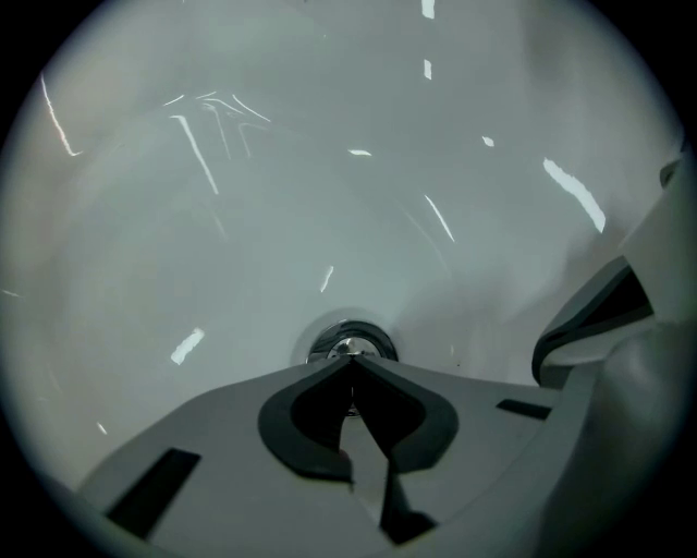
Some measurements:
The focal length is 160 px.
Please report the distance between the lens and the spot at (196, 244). 0.114 m
